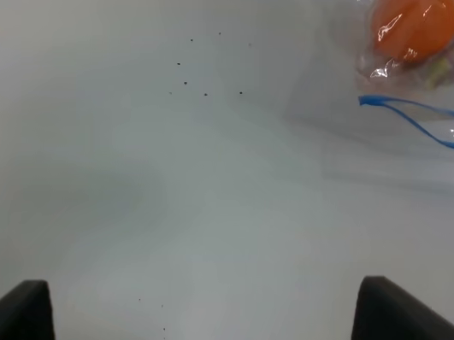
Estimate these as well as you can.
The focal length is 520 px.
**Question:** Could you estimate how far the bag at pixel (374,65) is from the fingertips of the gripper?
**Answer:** 42.4 cm

